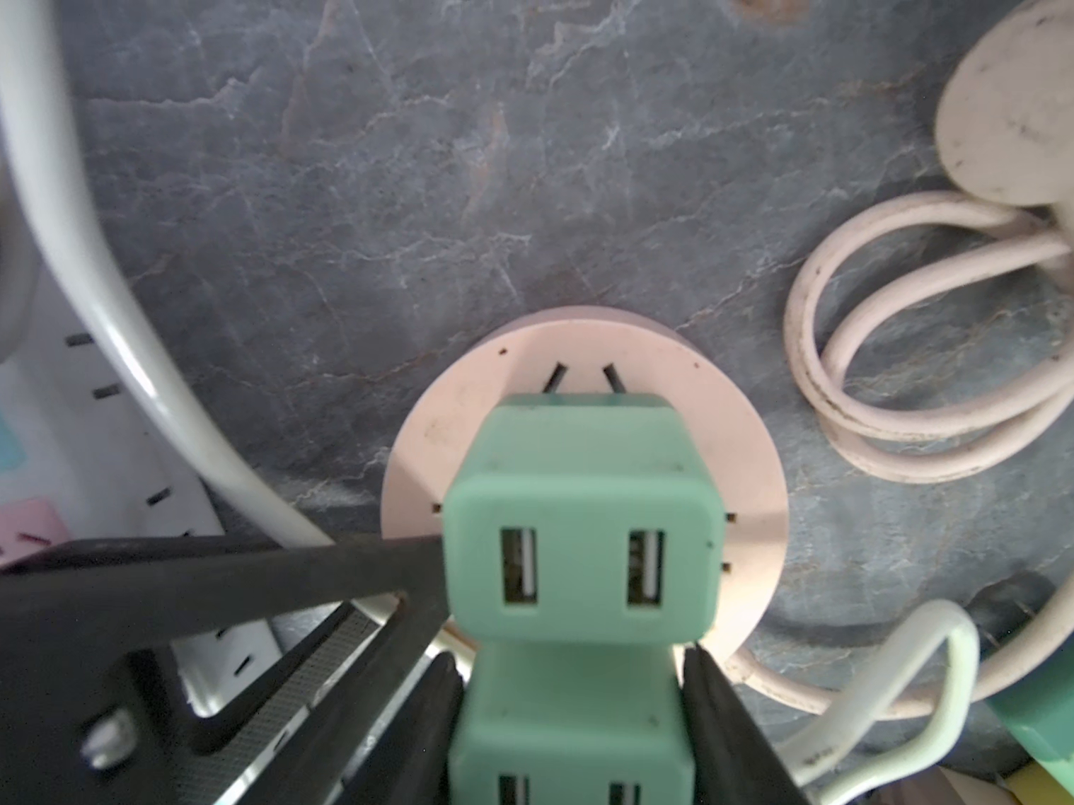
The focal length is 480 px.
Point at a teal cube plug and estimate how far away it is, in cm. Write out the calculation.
Location: (572, 752)
Endpoints: (451, 745), (689, 745)
Apparent size = 689 − 451 = 238 px
Real size ≈ 3.5 cm
Depth = focal length × real size ÷ apparent size = 480 × 3.5 ÷ 238 = 7.1 cm
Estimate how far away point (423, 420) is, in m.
0.11
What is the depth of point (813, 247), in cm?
12.7
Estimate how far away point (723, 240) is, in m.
0.13
